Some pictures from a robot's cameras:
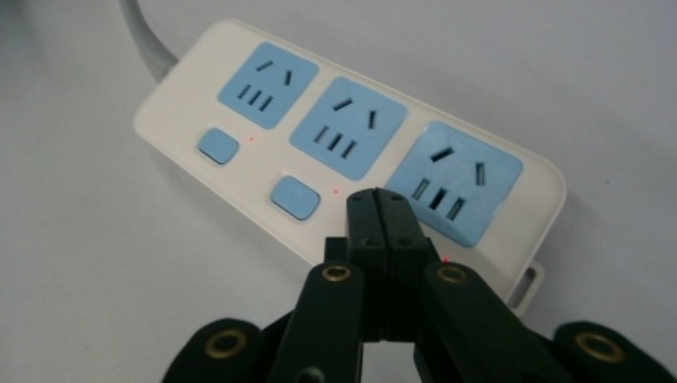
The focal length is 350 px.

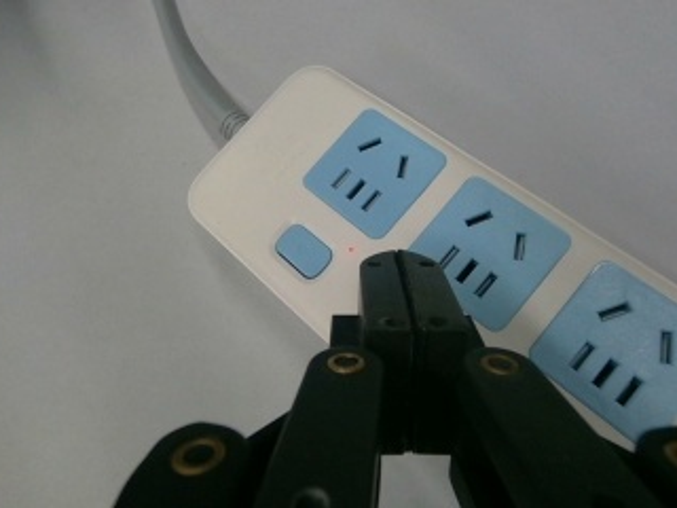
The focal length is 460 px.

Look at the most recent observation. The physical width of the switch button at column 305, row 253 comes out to 1.2 cm.
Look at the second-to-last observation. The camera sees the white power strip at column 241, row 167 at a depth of 13.2 cm.
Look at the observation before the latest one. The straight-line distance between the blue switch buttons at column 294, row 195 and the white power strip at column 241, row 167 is 2.5 cm.
